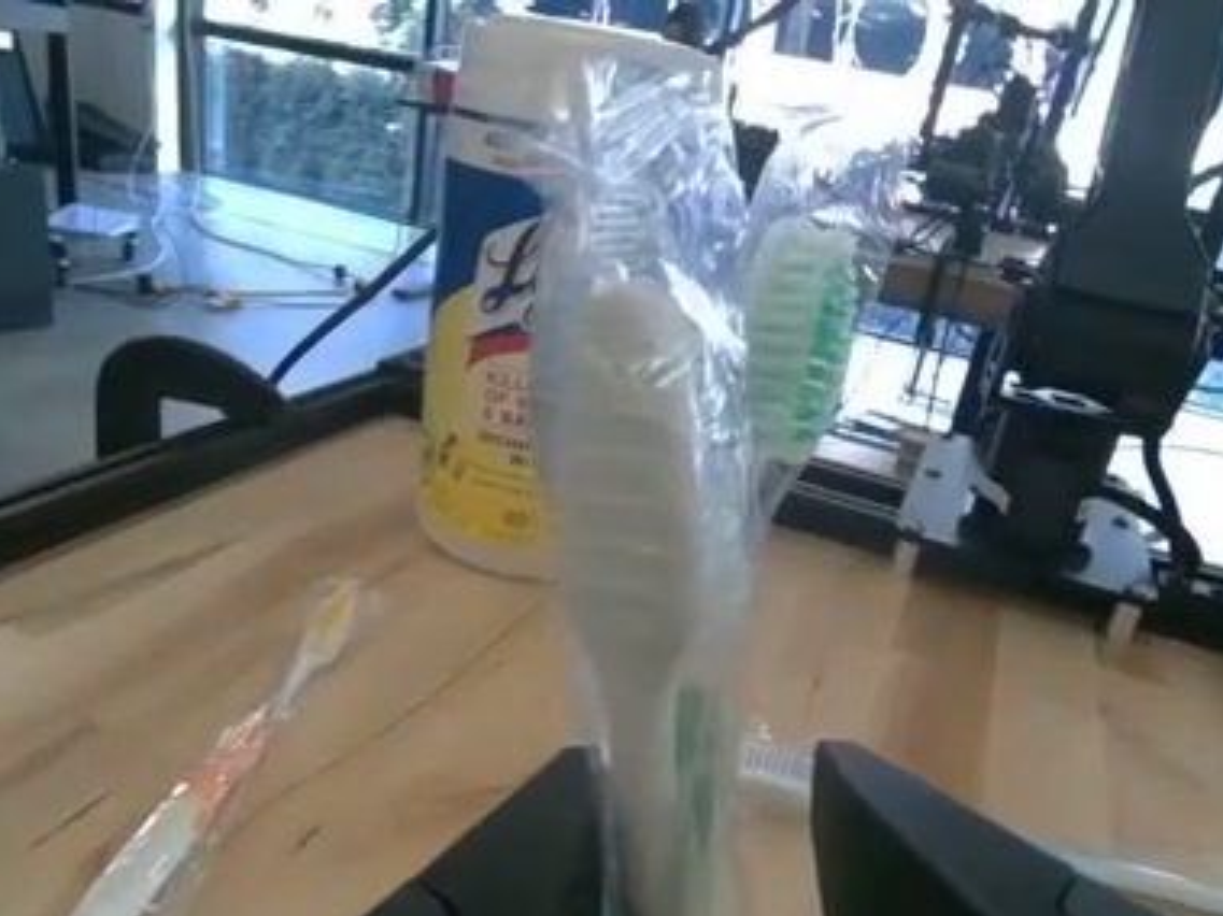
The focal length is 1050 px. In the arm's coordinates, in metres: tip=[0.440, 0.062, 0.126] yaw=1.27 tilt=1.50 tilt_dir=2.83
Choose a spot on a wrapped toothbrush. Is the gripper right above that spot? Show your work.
Wrapped toothbrush: at (666, 582)
Going straight down, the gripper lands at: (719, 772)
Gap right in the picture ~ -0.009 m
Gap up in the picture ~ 0.003 m
Picture right, in the arm's axes = (cos(yaw), sin(yaw)) = (cos(1.27), sin(1.27)) = (0.296, 0.955)
Picture up, in the arm's axes = (-sin(yaw), cos(yaw)) = (-0.955, 0.296)
Move = gap right * picture right + gap up * picture up = -0.009 * (0.296, 0.955) + 0.003 * (-0.955, 0.296) = (-0.006, -0.008) m
Goal = tip + move = (0.440, 0.062) + (-0.006, -0.008) = (0.434, 0.054) m
Distance to move = sqrt((-0.006)**2 + (-0.008)**2) = 0.010 m
Lined up (within 0.02 m)? 0.010 < 0.02, so yes
